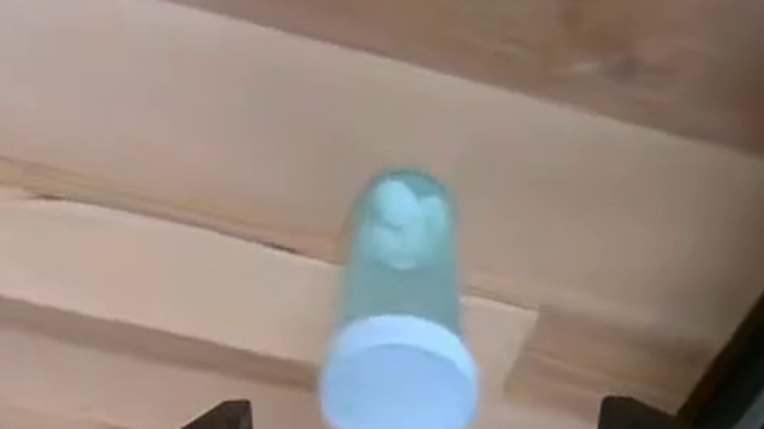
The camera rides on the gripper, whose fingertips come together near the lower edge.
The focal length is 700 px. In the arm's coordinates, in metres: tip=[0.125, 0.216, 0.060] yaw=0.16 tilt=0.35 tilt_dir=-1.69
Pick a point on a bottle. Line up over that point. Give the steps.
Bottle: pixel (396, 384)
Spot straight below the gripper: (438, 391)
Error right in the picture ≈ -0.007 m
Error up in the picture ≈ 0.001 m
Picture right, in the arm's axes = (cos(yaw), sin(yaw)) = (cos(0.16), sin(0.16)) = (0.987, 0.159)
Picture up, in the arm's axes = (-sin(yaw), cos(yaw)) = (-0.159, 0.987)
Move = error right × picture right + error up × picture up = -0.007 × (0.987, 0.159) + 0.001 × (-0.159, 0.987) = (-0.007, 0.000) m
New position = tip + move = (0.125, 0.216) + (-0.007, 0.000) = (0.118, 0.216) m
Length of the move = √((-0.007)² + 0.000²) = 0.007 m
Lined up before the move (within 0.02 m)? 0.007 < 0.02, so yes
